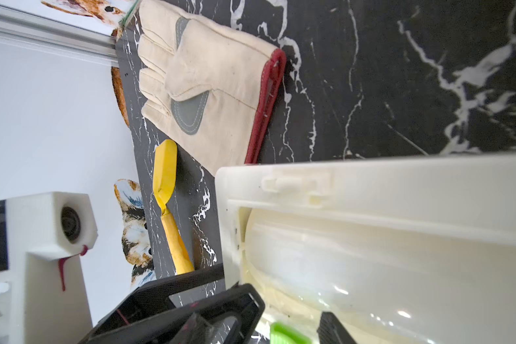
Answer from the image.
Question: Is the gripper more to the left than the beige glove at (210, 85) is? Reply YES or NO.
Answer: NO

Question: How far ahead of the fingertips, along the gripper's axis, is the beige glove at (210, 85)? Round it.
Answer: 0.18 metres in the pointing direction.

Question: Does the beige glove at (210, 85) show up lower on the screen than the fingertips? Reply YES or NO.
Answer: NO.

